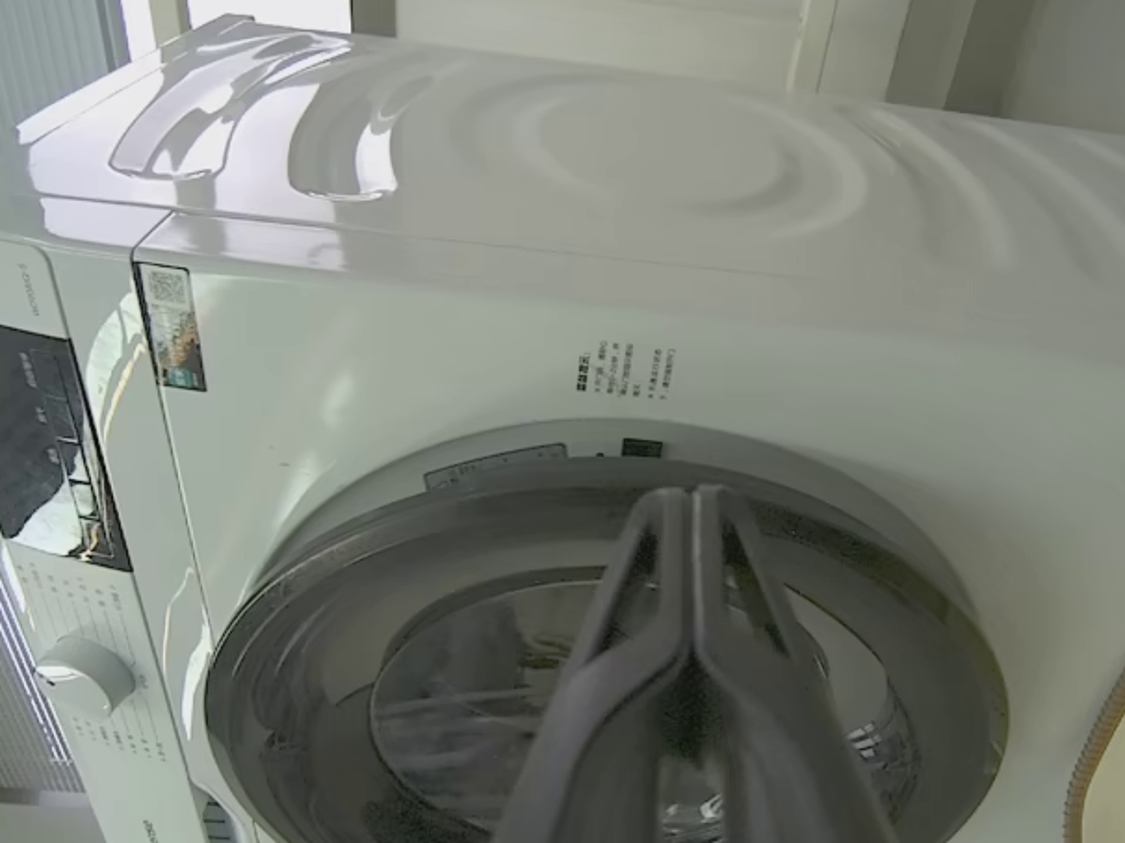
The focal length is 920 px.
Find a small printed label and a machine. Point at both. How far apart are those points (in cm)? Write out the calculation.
Small printed label: at (171, 329), depth ≈ 42.7 cm
Machine: at (370, 298), depth ≈ 42.0 cm
Offset in the image plane ≈ 9.6 cm
Depth offset = 42.7 - 42.0 = 0.7 cm
Straight-line distance = sqrt(offset in the image plane^2 + depth offset^2) = sqrt(9.6^2 + 0.7^2) = 9.6 cm
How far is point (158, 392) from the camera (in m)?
0.447
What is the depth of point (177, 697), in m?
0.592
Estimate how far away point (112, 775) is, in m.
0.628
